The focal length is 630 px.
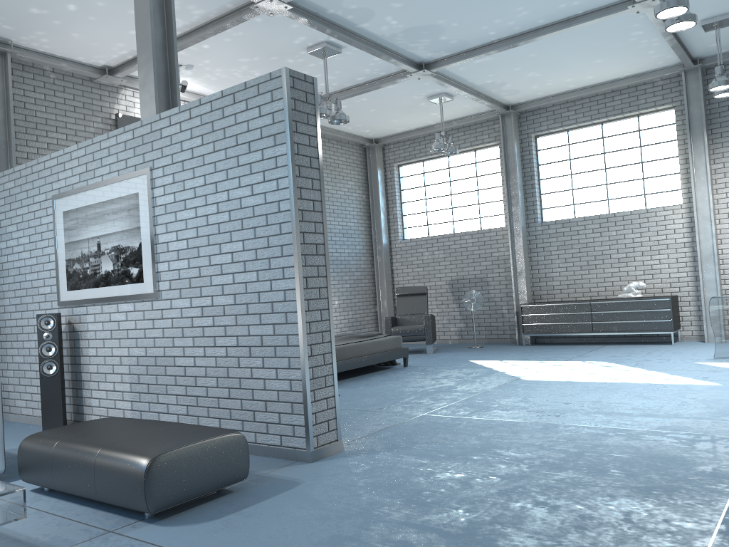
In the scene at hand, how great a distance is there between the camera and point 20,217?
6.14m

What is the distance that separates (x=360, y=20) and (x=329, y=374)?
173 inches

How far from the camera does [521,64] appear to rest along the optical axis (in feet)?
28.3

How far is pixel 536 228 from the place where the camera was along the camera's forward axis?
10604mm

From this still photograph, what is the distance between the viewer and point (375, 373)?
805cm

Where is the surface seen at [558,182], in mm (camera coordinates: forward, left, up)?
(10565, -3246, 1519)

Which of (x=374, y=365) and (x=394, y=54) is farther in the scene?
(x=374, y=365)

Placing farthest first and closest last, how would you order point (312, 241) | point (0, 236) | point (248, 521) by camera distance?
point (0, 236) → point (312, 241) → point (248, 521)

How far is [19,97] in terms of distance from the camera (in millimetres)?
7119

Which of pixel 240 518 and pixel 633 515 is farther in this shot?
pixel 240 518

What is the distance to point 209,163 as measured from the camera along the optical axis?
14.6 ft

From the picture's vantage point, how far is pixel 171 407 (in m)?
4.77

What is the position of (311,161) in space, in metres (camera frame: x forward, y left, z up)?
(4.15, 0.35, 0.74)

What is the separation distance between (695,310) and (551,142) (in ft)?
11.5

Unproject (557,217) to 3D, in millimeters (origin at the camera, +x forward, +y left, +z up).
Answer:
(10584, -3240, 937)

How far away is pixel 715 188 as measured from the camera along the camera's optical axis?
29.6 ft

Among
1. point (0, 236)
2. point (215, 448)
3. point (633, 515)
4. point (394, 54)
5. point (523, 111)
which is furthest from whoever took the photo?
point (523, 111)

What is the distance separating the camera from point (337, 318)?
37.2ft

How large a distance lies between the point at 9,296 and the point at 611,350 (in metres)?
7.49

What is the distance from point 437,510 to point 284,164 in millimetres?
2273

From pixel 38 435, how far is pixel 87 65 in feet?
17.5

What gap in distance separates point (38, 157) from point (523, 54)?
6100 mm

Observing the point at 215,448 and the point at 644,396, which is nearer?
the point at 215,448
